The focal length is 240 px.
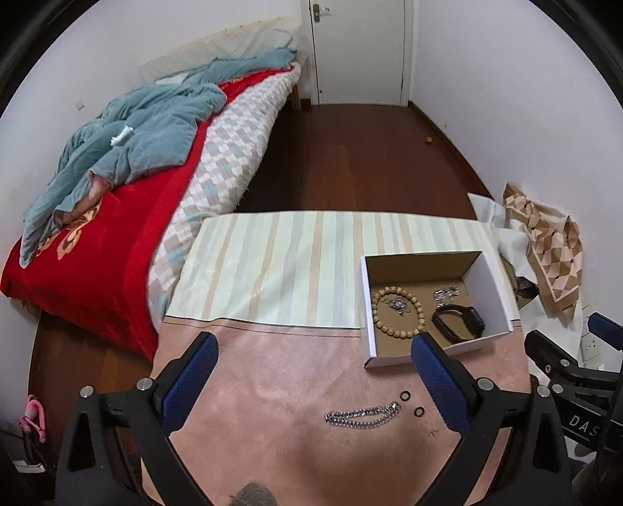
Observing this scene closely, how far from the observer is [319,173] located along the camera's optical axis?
1242 mm

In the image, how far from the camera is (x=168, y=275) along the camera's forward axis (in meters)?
0.352

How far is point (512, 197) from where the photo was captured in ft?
2.190

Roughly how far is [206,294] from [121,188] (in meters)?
0.484

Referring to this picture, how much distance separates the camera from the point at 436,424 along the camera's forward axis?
218mm

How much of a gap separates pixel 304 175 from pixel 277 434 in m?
1.214

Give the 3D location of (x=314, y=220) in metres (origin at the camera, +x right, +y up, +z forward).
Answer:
(0.003, 0.075, 0.412)

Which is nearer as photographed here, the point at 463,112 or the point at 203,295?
the point at 203,295

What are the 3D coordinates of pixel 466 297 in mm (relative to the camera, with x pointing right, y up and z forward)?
(232, -50, 307)

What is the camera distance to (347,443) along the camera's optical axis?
22.0cm

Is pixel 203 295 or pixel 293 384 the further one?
pixel 203 295

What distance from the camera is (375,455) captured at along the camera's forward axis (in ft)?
0.678

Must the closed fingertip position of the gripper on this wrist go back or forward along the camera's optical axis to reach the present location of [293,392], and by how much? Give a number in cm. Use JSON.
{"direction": "forward", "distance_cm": 13.0}

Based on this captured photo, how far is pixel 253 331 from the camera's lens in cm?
30.8

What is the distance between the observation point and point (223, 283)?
0.355m

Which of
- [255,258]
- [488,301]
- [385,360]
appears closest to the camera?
[385,360]

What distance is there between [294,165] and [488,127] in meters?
1.131

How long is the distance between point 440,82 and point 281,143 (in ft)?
4.143

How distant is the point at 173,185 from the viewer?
44.5 cm

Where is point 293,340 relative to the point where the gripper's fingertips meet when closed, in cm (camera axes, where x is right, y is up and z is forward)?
(-2.5, -6.5, 16.9)

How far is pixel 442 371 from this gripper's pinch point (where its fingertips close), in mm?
75

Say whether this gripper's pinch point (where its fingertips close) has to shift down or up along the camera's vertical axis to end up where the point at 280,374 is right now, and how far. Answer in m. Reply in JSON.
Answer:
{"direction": "down", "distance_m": 0.102}

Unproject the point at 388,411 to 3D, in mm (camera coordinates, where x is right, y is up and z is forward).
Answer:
(89, -176, 237)

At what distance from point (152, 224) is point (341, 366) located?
1.314 feet

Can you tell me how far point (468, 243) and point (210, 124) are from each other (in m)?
0.796

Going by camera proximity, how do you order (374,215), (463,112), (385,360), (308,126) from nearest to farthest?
1. (385,360)
2. (374,215)
3. (463,112)
4. (308,126)

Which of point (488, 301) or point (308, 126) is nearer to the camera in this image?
point (488, 301)
